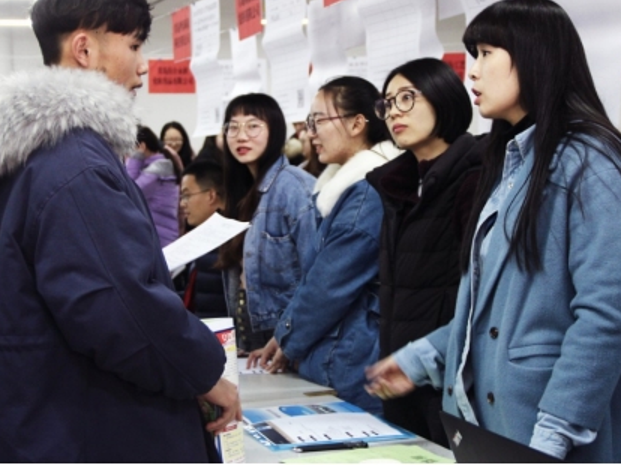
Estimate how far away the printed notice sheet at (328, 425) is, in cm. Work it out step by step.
Edges: (243, 411), (414, 438)
Physical size parallel to the image plane ≈ 38.2 cm
Apparent size = sqrt((414 - 243)^2 + (438 - 411)^2) = 173 px
Focal length ≈ 890 px
Distance from the camera = focal length * physical size / apparent size = 890 * 38.2 / 173 = 196.5 cm
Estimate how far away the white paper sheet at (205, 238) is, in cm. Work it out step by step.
Edges: (169, 270), (245, 222)
Physical size parallel to the image plane ≈ 21.0 cm
Apparent size = sqrt((245 - 169)^2 + (270 - 222)^2) = 90 px
Distance from the camera = focal length * physical size / apparent size = 890 * 21.0 / 90 = 207.7 cm
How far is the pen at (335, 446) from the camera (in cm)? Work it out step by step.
Edges: (293, 449), (368, 443)
Physical size parallel to the image plane ≈ 15.3 cm
Apparent size = sqrt((368 - 293)^2 + (449 - 443)^2) = 75 px
Distance from the camera = focal length * physical size / apparent size = 890 * 15.3 / 75 = 181.6 cm
